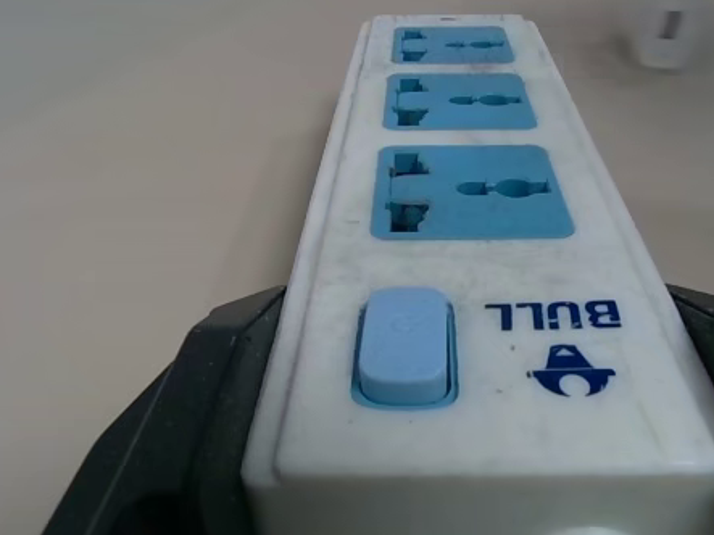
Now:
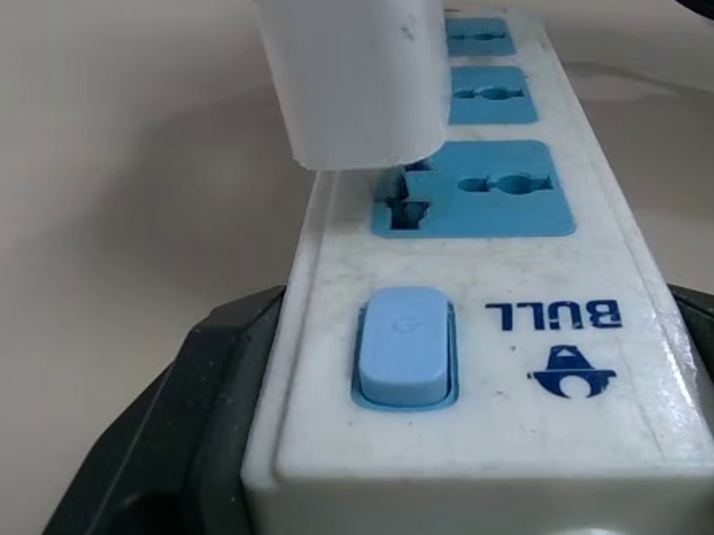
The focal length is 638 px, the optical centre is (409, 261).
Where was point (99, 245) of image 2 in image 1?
hidden
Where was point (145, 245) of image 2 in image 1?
hidden
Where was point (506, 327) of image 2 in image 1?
moved
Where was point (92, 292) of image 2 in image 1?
hidden
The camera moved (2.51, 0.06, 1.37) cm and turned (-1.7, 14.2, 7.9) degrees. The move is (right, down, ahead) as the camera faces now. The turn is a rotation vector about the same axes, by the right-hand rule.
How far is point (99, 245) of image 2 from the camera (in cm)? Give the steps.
Match in image 1: hidden, so can't triangulate
Depth by eye ≈ 15.2 cm
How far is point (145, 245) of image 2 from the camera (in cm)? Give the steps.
Match in image 1: hidden, so can't triangulate
Depth by eye ≈ 15.3 cm
